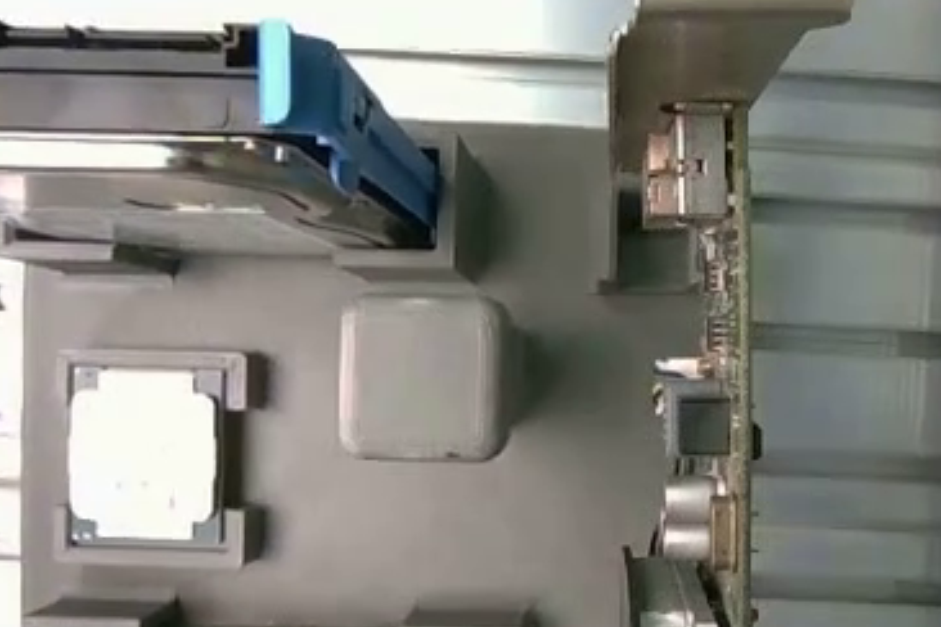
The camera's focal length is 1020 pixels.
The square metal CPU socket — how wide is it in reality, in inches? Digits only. 1.9
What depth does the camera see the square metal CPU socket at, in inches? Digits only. 11.8
